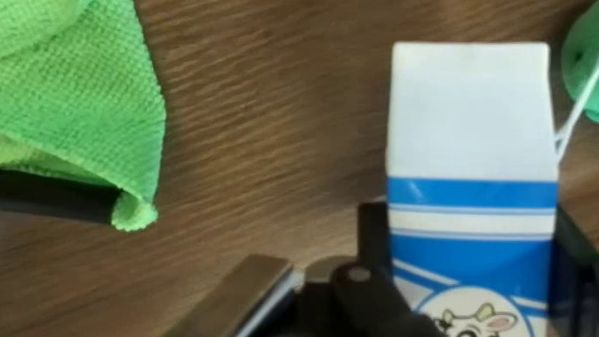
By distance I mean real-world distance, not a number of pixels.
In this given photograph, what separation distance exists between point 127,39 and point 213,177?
0.171ft

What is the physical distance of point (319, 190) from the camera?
0.221m

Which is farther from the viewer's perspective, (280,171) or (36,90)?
(280,171)

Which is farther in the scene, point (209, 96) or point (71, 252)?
point (71, 252)

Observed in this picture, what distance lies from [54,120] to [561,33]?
0.161 meters

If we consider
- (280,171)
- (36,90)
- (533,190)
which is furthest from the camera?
(280,171)

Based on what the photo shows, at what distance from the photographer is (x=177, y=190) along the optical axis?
0.219 meters

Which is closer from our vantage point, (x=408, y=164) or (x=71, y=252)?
(x=408, y=164)

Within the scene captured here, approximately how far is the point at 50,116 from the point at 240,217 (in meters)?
0.068

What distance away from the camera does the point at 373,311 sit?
10.8 centimetres

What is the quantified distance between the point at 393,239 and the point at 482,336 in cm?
3.3

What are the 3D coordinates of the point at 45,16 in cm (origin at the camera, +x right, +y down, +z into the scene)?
(-7.2, -4.3, 18.8)

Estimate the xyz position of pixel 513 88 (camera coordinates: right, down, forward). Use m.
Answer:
(0.054, -0.020, 0.156)

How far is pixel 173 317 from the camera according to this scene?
0.242 m

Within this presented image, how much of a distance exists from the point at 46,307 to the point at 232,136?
0.095 meters

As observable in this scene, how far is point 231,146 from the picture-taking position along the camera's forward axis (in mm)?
213

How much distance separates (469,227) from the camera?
15.0 centimetres

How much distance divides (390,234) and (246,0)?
0.088 metres

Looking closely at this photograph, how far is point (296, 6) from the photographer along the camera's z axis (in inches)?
7.62

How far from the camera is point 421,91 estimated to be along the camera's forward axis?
0.160 meters

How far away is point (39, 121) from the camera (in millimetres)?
198

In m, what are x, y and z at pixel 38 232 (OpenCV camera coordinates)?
(-0.088, 0.022, 0.224)

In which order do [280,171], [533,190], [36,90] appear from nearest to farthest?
[533,190], [36,90], [280,171]
